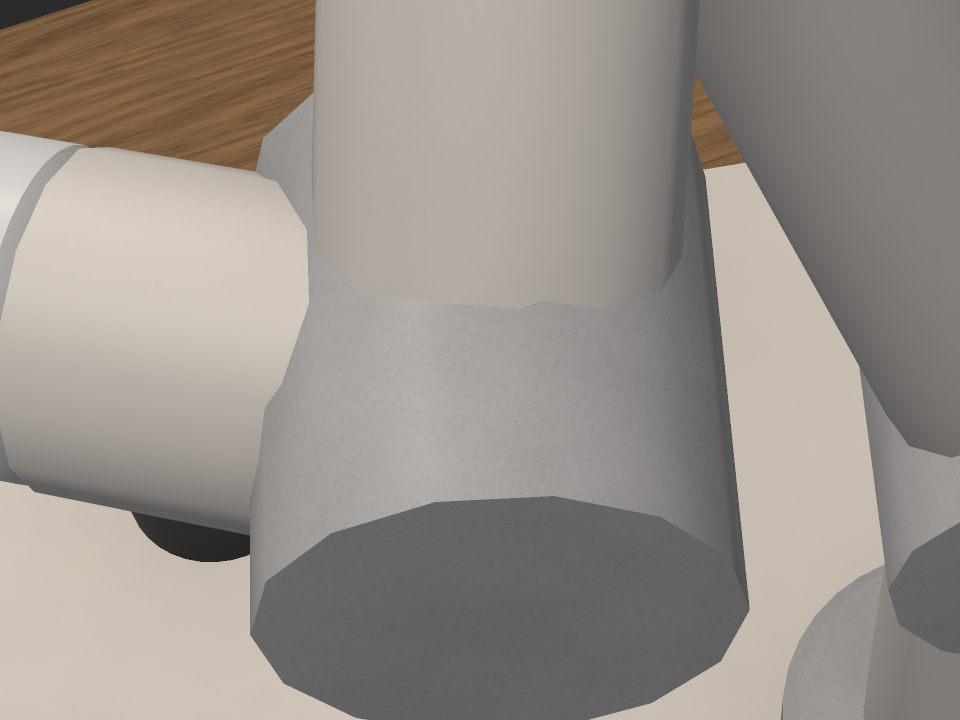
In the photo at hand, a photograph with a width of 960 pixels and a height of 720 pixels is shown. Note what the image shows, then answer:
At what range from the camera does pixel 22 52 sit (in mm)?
956

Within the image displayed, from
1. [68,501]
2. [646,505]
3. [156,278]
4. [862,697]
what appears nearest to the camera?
[646,505]

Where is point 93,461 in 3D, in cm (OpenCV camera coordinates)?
(-5.9, 1.6, 47.7)

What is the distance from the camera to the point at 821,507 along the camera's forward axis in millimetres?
856

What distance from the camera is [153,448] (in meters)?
0.47

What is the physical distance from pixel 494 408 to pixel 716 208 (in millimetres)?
483

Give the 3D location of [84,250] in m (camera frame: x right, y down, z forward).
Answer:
(-0.060, -0.017, 0.470)

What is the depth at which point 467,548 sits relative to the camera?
44.0 centimetres

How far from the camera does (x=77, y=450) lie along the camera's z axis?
0.48 metres

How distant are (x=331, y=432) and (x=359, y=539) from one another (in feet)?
0.06

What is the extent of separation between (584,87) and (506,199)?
1.9 centimetres

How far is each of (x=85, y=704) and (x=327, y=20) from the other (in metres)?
0.42

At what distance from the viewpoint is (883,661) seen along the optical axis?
2.442 feet

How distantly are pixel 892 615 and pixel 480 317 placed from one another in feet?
0.99

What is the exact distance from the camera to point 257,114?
0.94 m

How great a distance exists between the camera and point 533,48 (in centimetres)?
43.2

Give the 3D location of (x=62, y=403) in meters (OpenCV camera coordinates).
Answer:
(-0.063, 0.007, 0.471)

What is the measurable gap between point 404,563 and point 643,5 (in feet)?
0.28

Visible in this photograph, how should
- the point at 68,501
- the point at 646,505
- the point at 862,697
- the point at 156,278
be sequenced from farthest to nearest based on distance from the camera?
the point at 68,501 → the point at 862,697 → the point at 156,278 → the point at 646,505

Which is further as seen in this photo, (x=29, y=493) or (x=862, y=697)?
(x=29, y=493)

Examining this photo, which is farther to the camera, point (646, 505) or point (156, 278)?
point (156, 278)

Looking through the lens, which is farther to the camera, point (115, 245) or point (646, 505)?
point (115, 245)

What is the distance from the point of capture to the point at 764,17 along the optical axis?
506mm
